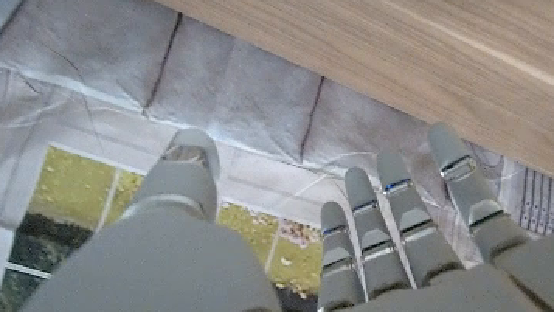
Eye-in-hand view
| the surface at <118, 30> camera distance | 473mm. |
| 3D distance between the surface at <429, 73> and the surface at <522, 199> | 239mm. |
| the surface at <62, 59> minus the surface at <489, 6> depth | 239mm. |
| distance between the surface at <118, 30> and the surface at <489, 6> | 407mm. |
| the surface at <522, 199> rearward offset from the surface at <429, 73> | 83mm. |
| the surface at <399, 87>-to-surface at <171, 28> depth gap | 85mm. |
